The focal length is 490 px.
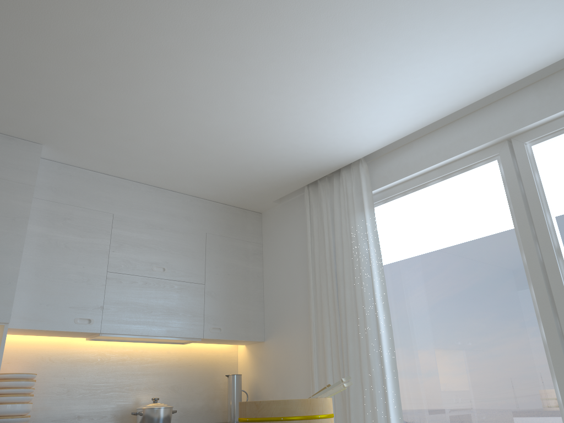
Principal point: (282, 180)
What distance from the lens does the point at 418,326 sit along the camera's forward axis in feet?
10.3

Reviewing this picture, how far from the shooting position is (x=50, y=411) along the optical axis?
3260mm

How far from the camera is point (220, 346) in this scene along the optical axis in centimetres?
425

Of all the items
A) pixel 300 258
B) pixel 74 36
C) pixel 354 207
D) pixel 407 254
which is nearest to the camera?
pixel 74 36

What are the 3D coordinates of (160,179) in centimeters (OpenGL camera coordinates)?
(-95, 1, -381)

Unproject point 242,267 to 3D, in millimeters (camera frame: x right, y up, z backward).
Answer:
(-345, -754, -4212)

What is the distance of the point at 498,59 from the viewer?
2.61 m

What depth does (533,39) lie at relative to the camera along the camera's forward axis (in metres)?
2.47

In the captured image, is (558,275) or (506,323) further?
(506,323)

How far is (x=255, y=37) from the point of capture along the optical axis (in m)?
2.38

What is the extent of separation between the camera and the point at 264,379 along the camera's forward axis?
3990 mm

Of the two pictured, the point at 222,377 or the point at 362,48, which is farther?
the point at 222,377

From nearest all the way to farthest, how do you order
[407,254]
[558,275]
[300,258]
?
1. [558,275]
2. [407,254]
3. [300,258]

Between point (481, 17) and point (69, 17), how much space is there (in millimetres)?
1912

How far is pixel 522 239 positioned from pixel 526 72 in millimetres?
934

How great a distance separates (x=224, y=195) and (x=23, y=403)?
2027 mm

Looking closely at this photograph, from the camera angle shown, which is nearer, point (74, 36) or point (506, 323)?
point (74, 36)

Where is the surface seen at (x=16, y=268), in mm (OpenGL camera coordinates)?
(-1572, -519, -2883)

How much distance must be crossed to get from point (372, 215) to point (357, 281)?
0.48 meters

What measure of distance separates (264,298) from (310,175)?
1.19m

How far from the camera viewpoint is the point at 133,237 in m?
3.65

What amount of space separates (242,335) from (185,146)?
1.66 meters

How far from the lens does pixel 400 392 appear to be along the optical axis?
3110 mm
